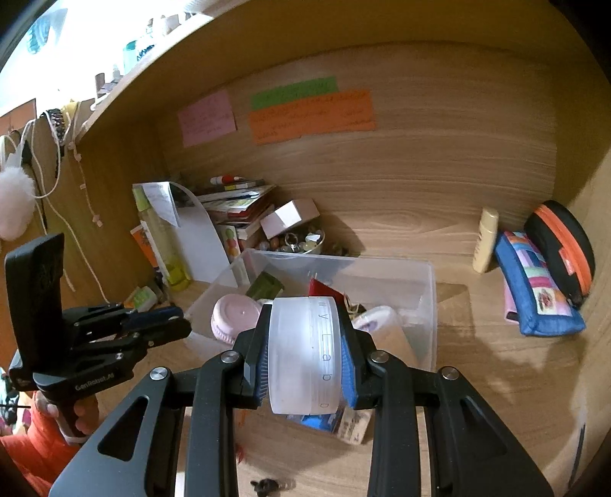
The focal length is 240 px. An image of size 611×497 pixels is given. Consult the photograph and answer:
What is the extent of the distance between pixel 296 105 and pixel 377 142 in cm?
13.8

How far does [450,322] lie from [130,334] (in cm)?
33.8

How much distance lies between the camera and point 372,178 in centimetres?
34.2

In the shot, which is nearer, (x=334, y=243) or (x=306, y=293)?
(x=306, y=293)

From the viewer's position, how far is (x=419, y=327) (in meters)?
0.258

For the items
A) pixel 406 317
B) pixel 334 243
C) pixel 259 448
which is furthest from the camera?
pixel 334 243

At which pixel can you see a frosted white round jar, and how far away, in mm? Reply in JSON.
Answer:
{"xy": [304, 353], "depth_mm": 88}

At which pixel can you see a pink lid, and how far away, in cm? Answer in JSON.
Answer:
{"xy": [234, 315], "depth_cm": 24.4}

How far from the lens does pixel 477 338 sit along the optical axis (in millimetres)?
214

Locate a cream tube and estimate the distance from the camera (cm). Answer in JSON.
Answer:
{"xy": [485, 239], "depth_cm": 26.7}

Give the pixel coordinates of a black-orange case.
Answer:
(561, 244)

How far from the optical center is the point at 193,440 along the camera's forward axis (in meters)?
0.039

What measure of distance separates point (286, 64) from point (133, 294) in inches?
20.23

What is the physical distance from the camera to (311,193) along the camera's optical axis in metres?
0.396

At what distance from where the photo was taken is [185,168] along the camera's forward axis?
1.507ft

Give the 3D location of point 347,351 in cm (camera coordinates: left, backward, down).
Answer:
(-1.7, -8.3, 3.7)

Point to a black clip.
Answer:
(267, 486)

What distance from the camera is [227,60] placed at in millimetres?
216

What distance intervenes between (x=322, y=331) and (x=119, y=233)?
1.574ft

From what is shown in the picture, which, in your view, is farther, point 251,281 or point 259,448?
point 251,281

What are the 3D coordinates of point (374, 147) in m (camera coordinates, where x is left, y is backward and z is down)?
(-0.108, -0.315, -0.159)

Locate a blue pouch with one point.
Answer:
(535, 294)

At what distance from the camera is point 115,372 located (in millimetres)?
100
